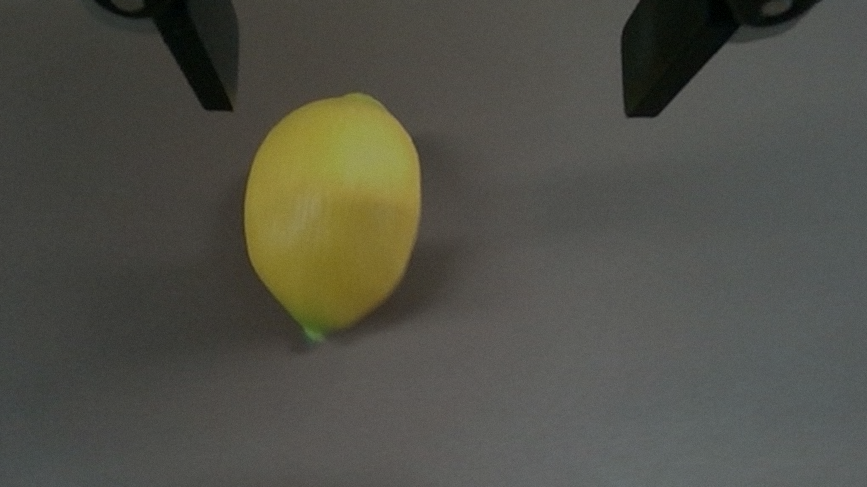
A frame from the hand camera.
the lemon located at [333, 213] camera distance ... 8 inches
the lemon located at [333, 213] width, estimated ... 3 inches
